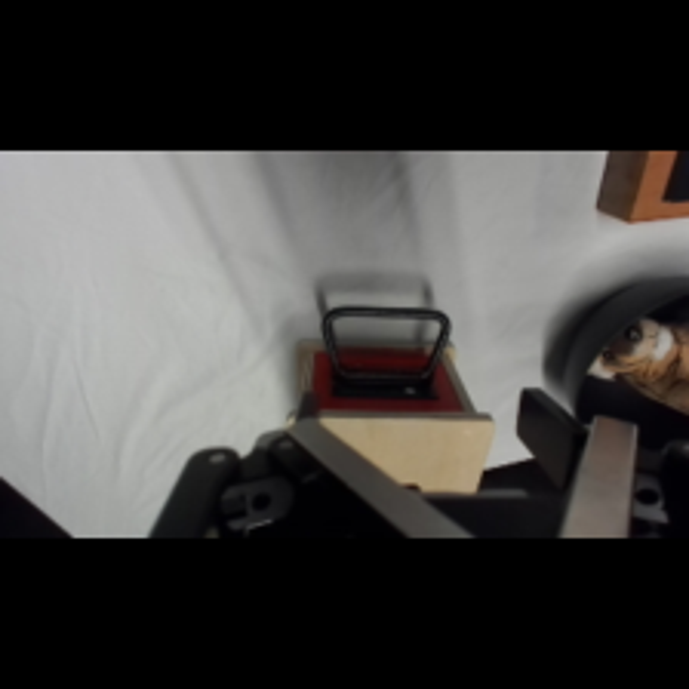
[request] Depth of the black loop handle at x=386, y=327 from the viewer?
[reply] 35.1 cm
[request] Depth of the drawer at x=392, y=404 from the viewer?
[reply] 29.1 cm
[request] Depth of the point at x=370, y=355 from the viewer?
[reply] 35.5 cm
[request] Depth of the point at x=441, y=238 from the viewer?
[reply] 31.0 cm
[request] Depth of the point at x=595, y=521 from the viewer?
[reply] 7.3 cm
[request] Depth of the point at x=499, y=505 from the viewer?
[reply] 8.5 cm
